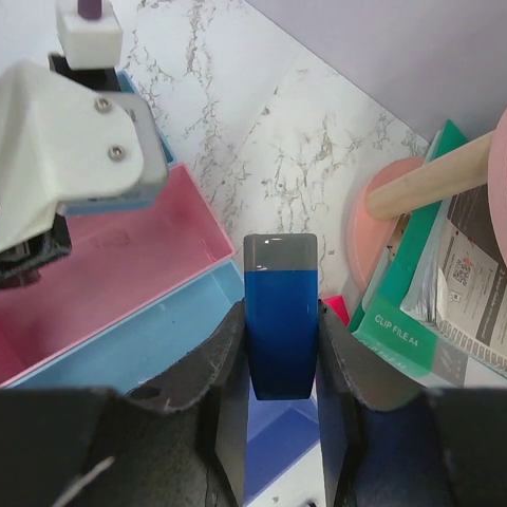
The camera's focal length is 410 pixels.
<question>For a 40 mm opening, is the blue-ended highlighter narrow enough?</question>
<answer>Yes</answer>
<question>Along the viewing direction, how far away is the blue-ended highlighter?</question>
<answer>Approximately 121 mm</answer>
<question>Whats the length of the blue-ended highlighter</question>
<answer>Approximately 51 mm</answer>
